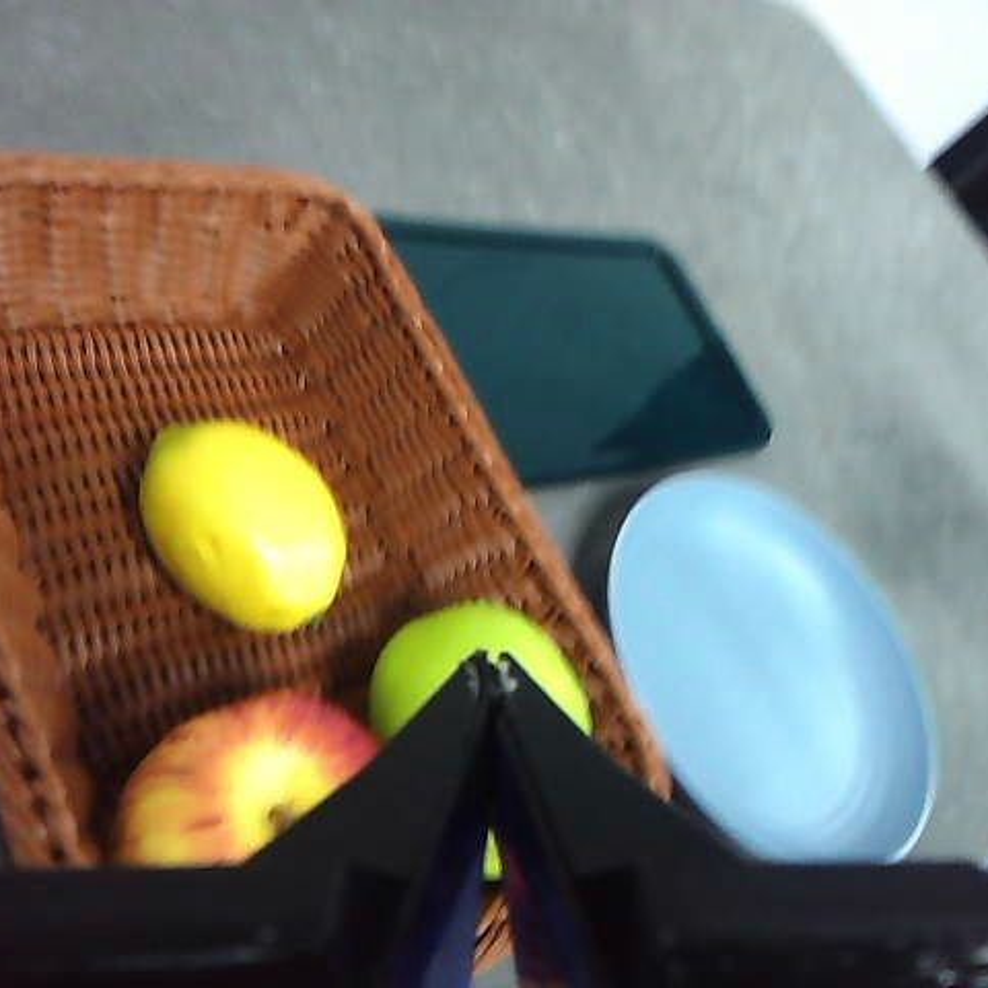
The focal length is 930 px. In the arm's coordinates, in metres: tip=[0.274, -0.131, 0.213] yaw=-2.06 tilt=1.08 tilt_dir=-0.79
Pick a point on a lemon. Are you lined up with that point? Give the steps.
Lemon: pixel (243, 521)
Going straight down, the gripper lands at: (161, 953)
Error right in the image ≈ -0.012 m, ignoring height (the point only appears right of the landing spot because of the viewpoint)
Error up in the image ≈ 0.109 m
Image right, in the arm's axes = (cos(yaw), sin(yaw)) = (cos(-2.06), sin(-2.06)) = (-0.470, -0.883)
Image up, in the arm's axes = (-sin(yaw), cos(yaw)) = (0.883, -0.470)
Move = error right · image right + error up · image up = -0.012 · (-0.470, -0.883) + 0.109 · (0.883, -0.470) = (0.102, -0.041) m
New position = tip + move = (0.274, -0.131) + (0.102, -0.041) = (0.376, -0.172) m
Length of the move = √(0.102² + (-0.041)²) = 0.110 m
Lined up (within 0.02 m)? 0.110 ≥ 0.02, so no
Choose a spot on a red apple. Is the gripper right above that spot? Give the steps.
Red apple: pixel (239, 772)
Going straight down, the gripper lands at: (161, 953)
Error right in the image ≈ -0.004 m
Error up in the image ≈ 0.029 m
Image right, in the arm's axes = (cos(yaw), sin(yaw)) = (cos(-2.06), sin(-2.06)) = (-0.470, -0.883)
Image up, in the arm's axes = (-sin(yaw), cos(yaw)) = (0.883, -0.470)
Move = error right · image right + error up · image up = -0.004 · (-0.470, -0.883) + 0.029 · (0.883, -0.470) = (0.027, -0.010) m
New position = tip + move = (0.274, -0.131) + (0.027, -0.010) = (0.301, -0.141) m
Length of the move = √(0.027² + (-0.010)²) = 0.029 m
Lined up (within 0.02 m)? 0.029 ≥ 0.02, so no
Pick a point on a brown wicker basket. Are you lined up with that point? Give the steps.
Brown wicker basket: pixel (46, 270)
Going straight down, the gripper lands at: (161, 953)
Error right in the image ≈ -0.092 m
Error up in the image ≈ 0.213 m
Image right, in the arm's axes = (cos(yaw), sin(yaw)) = (cos(-2.06), sin(-2.06)) = (-0.470, -0.883)
Image up, in the arm's axes = (-sin(yaw), cos(yaw)) = (0.883, -0.470)
Move = error right · image right + error up · image up = -0.092 · (-0.470, -0.883) + 0.213 · (0.883, -0.470) = (0.231, -0.019) m
New position = tip + move = (0.274, -0.131) + (0.231, -0.019) = (0.505, -0.150) m
Length of the move = √(0.231² + (-0.019)²) = 0.232 m
Lined up (within 0.02 m)? 0.232 ≥ 0.02, so no
